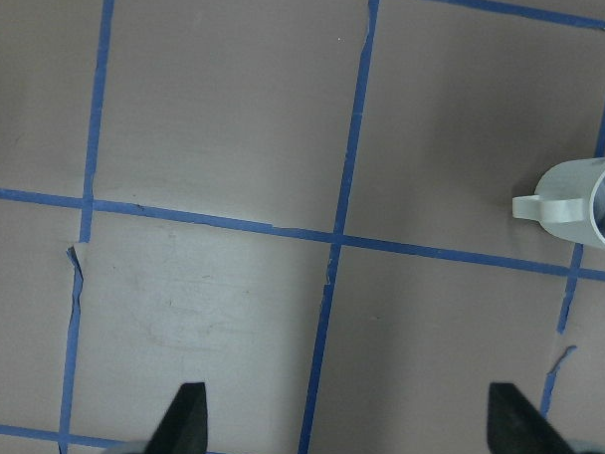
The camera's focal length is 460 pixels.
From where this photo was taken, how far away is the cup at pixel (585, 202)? 357 mm.
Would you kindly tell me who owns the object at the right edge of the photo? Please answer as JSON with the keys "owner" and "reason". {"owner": null, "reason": "The photo doesn't show who owns the object, so I can't tell."}
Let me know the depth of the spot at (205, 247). 449 mm.
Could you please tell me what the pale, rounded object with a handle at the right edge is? It looks like a cup or mug, lying on its side.
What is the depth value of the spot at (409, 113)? 438 mm.
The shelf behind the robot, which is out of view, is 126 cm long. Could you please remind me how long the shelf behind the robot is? It is 126 cm long.
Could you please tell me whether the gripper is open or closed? The gripper is open, with its two dark fingers spread apart.
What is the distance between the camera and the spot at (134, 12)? 425 mm.
